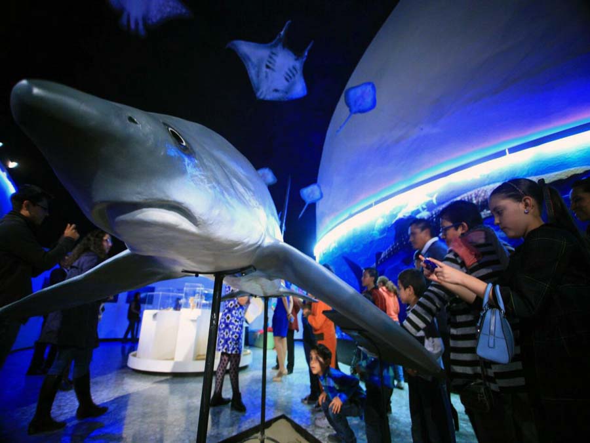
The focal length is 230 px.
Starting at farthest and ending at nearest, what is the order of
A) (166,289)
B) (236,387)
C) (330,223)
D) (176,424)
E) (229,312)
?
(330,223) > (166,289) > (229,312) > (236,387) > (176,424)

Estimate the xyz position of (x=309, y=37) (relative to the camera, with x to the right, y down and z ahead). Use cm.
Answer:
(28, -362, 443)

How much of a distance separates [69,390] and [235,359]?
8.53ft

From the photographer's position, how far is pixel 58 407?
2695 millimetres

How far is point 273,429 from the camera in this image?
2266 mm

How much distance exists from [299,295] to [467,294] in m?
1.75

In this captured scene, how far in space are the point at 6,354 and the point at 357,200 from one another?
9476 millimetres

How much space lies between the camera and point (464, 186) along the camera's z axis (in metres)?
6.47

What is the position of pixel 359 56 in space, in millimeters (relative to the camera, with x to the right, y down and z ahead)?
(1501, -3825, 5238)

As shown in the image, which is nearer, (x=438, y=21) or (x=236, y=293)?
(x=236, y=293)

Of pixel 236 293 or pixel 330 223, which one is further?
pixel 330 223

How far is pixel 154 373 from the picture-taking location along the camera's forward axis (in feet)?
14.6

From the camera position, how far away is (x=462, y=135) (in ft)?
18.6

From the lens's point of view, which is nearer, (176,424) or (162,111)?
(176,424)

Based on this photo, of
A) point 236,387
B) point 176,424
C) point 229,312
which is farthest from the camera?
point 229,312

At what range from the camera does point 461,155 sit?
595cm

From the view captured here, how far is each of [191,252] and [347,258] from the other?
12.3 meters

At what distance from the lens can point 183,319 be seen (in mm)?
4746

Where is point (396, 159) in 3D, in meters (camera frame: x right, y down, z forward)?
(3.35, -2.06, 7.46)

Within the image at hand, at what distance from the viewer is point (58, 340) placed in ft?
7.53

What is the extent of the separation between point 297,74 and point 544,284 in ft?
17.1

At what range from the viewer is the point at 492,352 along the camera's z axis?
0.90 metres

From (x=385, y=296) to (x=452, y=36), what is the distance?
5528 mm
